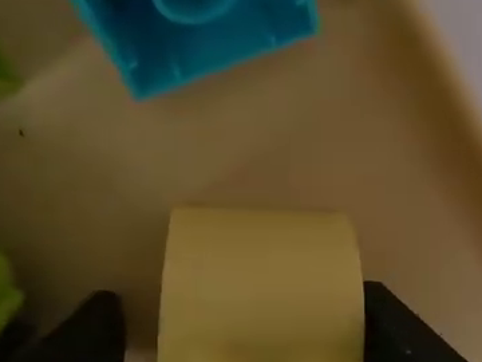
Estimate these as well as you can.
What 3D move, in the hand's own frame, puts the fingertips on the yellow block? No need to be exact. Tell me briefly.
It needs 0.00 m right, 0.01 m up and 0.01 m back.
